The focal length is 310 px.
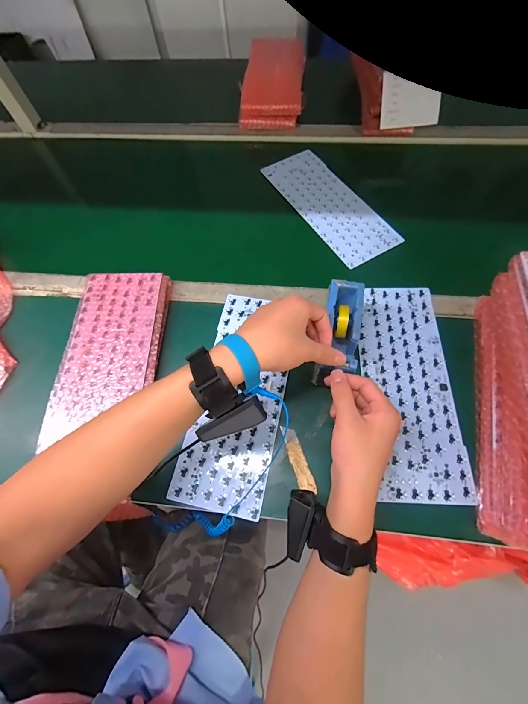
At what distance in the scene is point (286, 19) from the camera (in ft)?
5.27

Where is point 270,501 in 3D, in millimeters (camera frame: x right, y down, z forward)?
(8, 187, 383)

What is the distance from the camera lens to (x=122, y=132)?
70.5 cm

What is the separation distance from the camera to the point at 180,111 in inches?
29.43

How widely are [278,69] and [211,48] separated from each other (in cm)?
151.8

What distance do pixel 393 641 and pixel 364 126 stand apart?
57.50 inches

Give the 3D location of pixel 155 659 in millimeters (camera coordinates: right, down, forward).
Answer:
(-140, 396, 394)

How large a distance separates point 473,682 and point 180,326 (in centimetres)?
120.8

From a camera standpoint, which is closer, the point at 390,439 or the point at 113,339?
the point at 390,439

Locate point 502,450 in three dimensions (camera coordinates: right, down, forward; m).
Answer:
(0.282, 0.116, 0.363)

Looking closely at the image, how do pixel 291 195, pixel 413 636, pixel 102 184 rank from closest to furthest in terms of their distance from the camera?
pixel 291 195 → pixel 102 184 → pixel 413 636

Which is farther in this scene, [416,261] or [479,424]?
[416,261]

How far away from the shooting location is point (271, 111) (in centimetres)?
65.6

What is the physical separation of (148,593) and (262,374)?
392 mm

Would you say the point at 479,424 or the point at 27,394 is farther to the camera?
the point at 27,394

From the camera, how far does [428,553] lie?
2.752 feet

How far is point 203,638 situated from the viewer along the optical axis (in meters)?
0.41

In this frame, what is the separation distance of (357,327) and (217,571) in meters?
0.41

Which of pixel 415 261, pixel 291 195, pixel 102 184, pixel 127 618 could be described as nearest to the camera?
pixel 127 618

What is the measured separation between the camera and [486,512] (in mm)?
351

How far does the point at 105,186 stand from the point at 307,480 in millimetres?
859

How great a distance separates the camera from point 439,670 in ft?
2.89

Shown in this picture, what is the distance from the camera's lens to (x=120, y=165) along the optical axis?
0.74 metres
